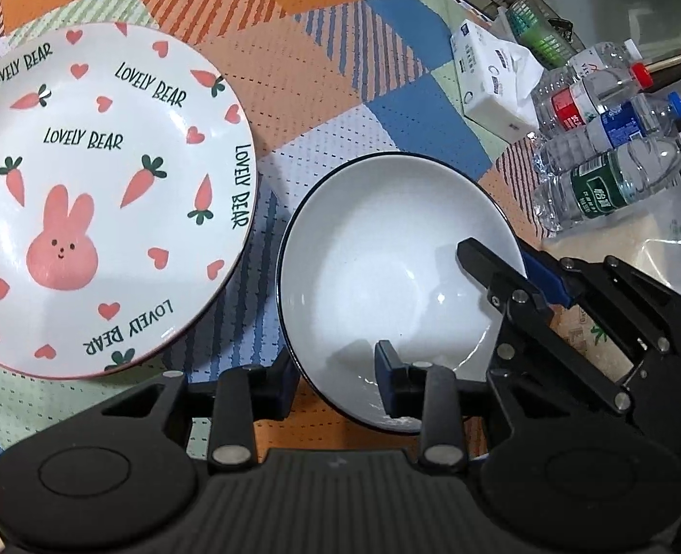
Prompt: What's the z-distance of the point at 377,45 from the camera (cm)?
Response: 32.5

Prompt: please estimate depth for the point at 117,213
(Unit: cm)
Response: 16.5

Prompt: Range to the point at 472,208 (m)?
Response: 0.176

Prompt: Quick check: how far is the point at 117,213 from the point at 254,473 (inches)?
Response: 6.6

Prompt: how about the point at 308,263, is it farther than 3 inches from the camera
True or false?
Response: true

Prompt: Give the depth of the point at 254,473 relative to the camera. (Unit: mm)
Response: 54

